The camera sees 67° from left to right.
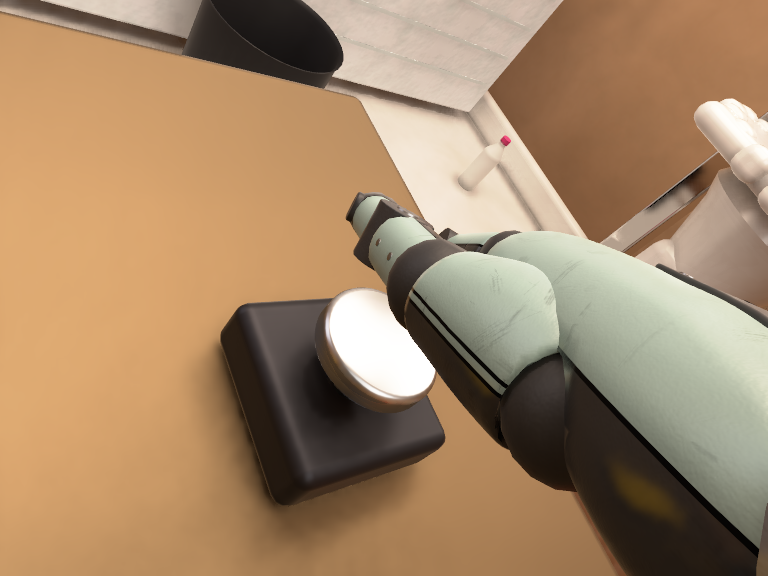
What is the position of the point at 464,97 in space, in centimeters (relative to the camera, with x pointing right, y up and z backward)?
(30.3, 71.6, -216.7)

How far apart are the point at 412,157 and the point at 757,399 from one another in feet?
6.184

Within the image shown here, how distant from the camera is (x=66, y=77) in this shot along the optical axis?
360mm

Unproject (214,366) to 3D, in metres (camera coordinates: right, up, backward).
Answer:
(-0.088, -0.041, -0.301)

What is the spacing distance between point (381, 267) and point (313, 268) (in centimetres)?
24.8

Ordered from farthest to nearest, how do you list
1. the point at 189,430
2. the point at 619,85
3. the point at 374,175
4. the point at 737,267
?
the point at 619,85 → the point at 737,267 → the point at 374,175 → the point at 189,430

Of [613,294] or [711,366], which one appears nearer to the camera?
[711,366]

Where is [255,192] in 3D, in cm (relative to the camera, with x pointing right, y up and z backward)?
(-8.8, 6.6, -39.6)

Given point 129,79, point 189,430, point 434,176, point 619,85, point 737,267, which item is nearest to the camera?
point 189,430

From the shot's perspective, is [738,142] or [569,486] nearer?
[569,486]

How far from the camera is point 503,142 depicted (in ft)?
6.053

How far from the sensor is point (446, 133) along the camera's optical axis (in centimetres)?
214.1

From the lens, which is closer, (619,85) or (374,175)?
(374,175)

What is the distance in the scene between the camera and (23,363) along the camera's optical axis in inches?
9.84

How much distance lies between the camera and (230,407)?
29.2 centimetres

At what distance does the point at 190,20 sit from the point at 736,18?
1889 millimetres

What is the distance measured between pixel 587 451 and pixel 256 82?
0.461 metres

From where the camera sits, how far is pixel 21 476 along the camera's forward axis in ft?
0.741

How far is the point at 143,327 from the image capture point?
291mm

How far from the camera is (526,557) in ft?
1.127

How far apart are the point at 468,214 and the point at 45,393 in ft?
5.615

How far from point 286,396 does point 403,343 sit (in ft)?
0.205

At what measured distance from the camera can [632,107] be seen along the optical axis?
2368 mm
